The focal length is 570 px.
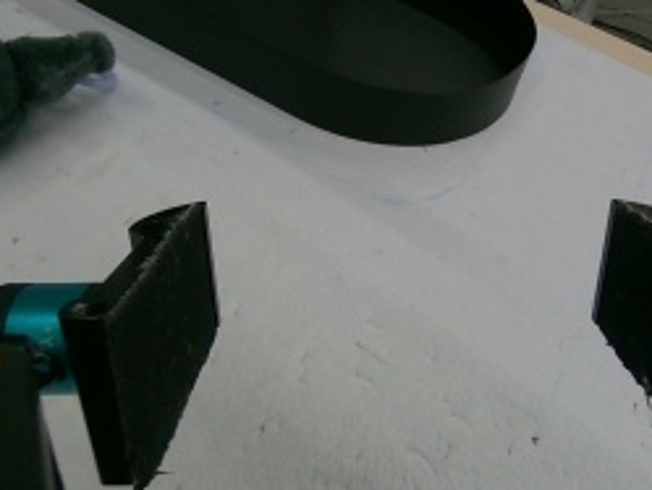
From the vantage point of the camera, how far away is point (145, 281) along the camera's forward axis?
0.085 m

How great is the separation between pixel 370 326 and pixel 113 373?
13.0 cm

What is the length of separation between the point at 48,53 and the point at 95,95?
40mm

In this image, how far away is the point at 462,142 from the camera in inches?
10.64

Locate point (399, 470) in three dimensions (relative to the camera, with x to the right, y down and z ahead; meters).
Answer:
(0.022, 0.068, 0.166)

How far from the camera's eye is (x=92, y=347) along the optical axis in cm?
7.6

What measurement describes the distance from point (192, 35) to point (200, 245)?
0.195 meters

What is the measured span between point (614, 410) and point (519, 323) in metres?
0.043

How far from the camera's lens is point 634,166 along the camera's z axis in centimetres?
27.4

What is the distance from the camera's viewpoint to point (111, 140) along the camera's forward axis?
244 mm

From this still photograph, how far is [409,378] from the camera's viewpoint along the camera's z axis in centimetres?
18.7

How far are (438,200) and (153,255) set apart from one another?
6.76 inches

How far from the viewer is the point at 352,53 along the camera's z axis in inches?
12.19

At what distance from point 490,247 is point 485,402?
69mm

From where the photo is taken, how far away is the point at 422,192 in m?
0.245

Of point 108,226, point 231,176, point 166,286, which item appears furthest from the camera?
point 231,176

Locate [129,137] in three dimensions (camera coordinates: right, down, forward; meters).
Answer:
(-0.082, -0.045, 0.246)

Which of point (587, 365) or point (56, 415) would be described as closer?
point (56, 415)

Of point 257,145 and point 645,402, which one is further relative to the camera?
point 257,145

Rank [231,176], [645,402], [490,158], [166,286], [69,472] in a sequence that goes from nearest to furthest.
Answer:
[166,286] → [69,472] → [645,402] → [231,176] → [490,158]

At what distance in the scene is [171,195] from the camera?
22.8cm

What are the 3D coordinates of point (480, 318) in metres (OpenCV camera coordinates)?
(0.057, 0.027, 0.205)

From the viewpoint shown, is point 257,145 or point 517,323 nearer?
point 517,323
